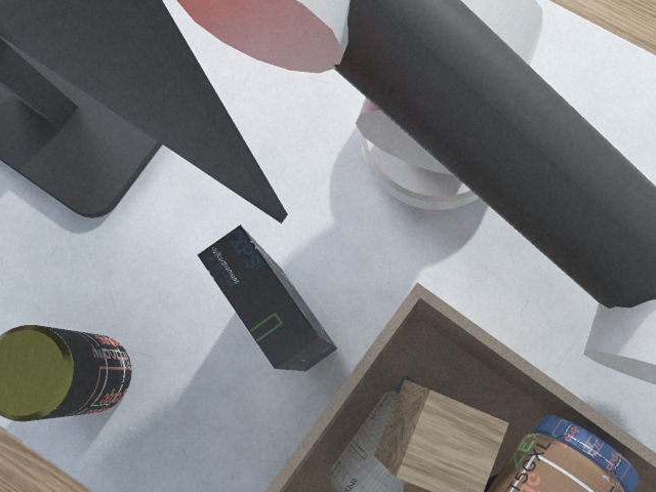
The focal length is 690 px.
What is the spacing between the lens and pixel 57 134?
635 millimetres

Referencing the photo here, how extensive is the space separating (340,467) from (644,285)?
0.811 ft

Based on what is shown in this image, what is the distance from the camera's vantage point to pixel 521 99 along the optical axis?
38.9 cm

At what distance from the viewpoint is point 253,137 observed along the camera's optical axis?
2.068ft

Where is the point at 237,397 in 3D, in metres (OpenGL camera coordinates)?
(-0.076, -0.128, -0.588)

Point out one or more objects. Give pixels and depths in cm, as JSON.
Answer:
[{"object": "block", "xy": [439, 442], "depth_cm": 42.6}, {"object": "box", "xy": [267, 302], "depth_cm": 42.5}, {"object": "can", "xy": [53, 373], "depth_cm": 48.0}]

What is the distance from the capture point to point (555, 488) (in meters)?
0.423

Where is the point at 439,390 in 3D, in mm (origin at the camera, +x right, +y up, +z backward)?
(92, -120, -573)

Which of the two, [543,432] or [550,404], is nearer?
[543,432]

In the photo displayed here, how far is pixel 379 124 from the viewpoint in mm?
472

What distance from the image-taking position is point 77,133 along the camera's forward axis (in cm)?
63.4

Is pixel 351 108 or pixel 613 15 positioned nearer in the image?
pixel 351 108

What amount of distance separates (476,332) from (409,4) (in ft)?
0.712

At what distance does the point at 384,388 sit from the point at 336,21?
1.055ft

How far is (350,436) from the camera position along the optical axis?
572 mm

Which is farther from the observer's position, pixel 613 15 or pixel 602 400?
pixel 613 15

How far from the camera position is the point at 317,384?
58.5cm

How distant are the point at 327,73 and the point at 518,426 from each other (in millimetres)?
352
